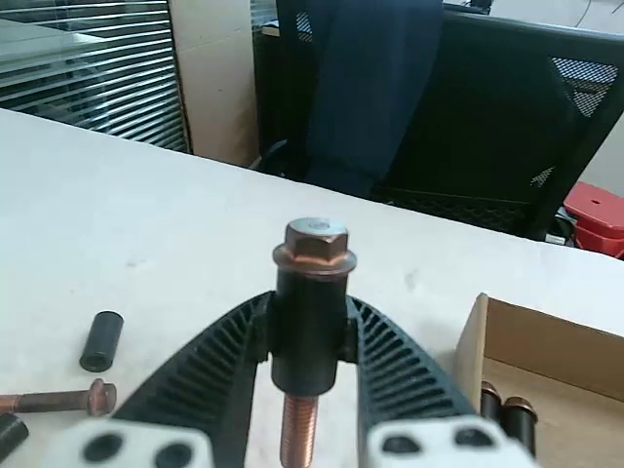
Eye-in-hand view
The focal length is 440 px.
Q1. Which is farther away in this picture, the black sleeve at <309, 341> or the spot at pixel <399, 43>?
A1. The spot at pixel <399, 43>

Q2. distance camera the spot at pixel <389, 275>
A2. 0.369 m

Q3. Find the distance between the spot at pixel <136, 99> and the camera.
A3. 1.009 m

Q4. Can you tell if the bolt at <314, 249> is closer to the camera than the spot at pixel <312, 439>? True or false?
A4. True

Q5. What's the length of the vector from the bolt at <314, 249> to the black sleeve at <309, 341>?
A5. 0.027 m

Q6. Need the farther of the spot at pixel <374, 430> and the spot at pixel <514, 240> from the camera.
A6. The spot at pixel <514, 240>

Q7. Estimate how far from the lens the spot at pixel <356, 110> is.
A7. 0.486 m

